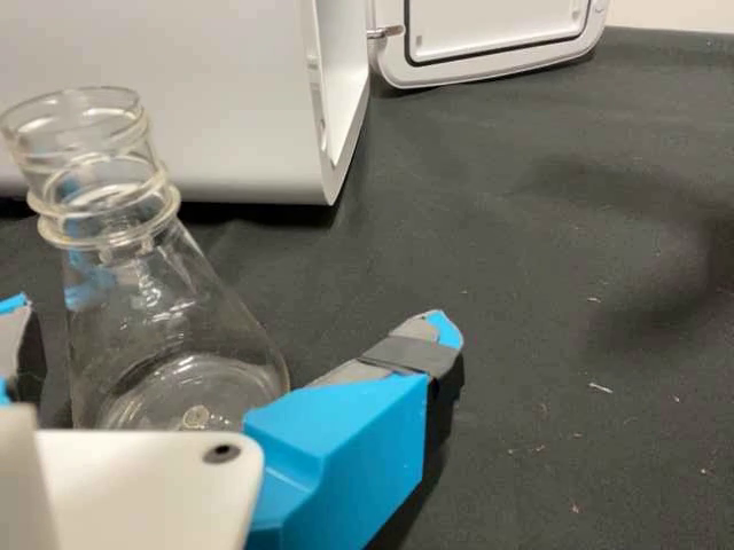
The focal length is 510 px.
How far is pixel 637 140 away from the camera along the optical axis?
415 mm

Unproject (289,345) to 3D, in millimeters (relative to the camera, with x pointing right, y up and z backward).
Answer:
(-36, -34, -250)

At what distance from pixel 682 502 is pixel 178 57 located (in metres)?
0.296

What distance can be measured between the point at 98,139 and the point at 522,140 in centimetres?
36.8

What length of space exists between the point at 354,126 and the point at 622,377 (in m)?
0.281

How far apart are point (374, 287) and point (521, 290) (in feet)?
0.259

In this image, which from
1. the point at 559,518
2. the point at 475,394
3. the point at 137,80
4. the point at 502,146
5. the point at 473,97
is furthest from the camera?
the point at 473,97

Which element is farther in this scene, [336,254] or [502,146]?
[502,146]

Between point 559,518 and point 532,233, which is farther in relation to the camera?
point 532,233

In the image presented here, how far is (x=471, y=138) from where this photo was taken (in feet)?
1.433

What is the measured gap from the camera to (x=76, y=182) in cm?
13.2

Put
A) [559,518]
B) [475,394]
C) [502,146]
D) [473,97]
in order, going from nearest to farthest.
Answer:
1. [559,518]
2. [475,394]
3. [502,146]
4. [473,97]

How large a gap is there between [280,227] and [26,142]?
0.683 feet

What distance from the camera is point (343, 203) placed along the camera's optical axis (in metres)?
0.357

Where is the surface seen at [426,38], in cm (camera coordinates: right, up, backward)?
(6.1, 23.4, -50.5)

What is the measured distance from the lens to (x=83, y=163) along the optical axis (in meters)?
0.130

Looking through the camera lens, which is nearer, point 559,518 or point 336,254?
point 559,518

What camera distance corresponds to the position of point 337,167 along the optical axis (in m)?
0.341

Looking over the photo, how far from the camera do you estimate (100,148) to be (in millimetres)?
130

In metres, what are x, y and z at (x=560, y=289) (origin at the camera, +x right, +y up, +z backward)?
(0.105, -0.007, -0.274)

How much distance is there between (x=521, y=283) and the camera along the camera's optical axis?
0.915ft

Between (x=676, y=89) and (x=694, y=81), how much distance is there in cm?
3.2

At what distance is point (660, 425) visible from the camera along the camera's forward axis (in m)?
0.206
